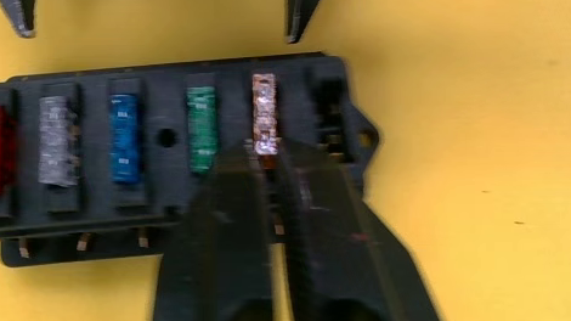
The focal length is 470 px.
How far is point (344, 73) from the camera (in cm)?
11.5
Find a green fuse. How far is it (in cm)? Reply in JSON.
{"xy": [202, 106], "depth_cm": 11.0}
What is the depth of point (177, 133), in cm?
11.1
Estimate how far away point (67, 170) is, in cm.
10.5
